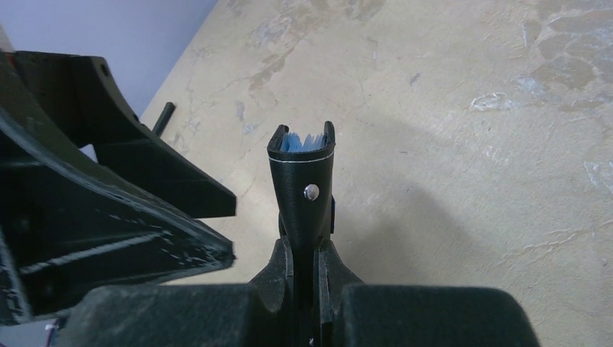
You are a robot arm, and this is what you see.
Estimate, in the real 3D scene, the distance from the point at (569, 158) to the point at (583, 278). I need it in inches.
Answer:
Approx. 2.4 in.
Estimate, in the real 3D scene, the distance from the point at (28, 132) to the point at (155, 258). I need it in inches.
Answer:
Approx. 2.6 in.
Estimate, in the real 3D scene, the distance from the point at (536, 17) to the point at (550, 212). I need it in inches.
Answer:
Approx. 5.3 in.
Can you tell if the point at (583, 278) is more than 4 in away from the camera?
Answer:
Yes.
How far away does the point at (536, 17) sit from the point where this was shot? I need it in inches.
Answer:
Approx. 8.1 in.
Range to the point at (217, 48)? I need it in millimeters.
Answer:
Approx. 497 mm.
